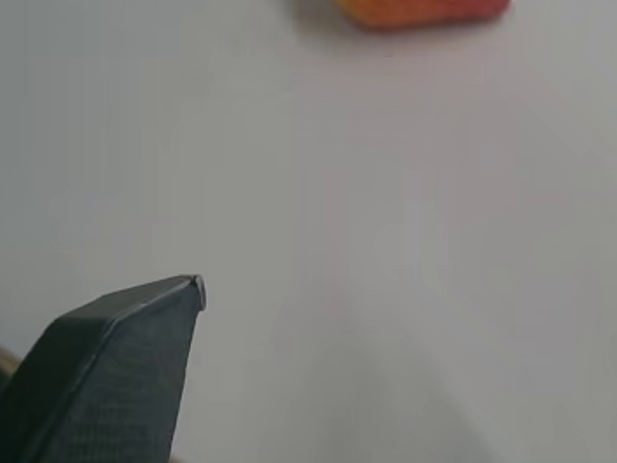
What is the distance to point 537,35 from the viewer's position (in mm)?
238

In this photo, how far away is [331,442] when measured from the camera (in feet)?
0.486

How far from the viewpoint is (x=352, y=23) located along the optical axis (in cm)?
24.0

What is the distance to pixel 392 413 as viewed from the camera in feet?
0.504

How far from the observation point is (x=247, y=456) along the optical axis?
145 mm

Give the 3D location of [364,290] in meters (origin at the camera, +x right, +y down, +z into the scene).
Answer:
(0.014, 0.015, 0.175)

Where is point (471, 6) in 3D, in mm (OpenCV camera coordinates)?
(53, -74, 222)

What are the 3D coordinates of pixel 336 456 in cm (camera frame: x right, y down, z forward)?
(0.6, 4.8, 14.6)

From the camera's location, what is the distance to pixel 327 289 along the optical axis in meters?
0.174

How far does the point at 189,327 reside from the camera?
0.331 feet

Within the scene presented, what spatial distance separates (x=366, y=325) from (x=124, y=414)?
0.099 metres

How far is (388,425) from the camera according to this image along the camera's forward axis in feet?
0.497

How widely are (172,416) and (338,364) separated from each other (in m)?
0.074

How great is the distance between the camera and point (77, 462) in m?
0.064

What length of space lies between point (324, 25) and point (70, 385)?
199 millimetres

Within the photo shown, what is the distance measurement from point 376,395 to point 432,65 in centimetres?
12.4
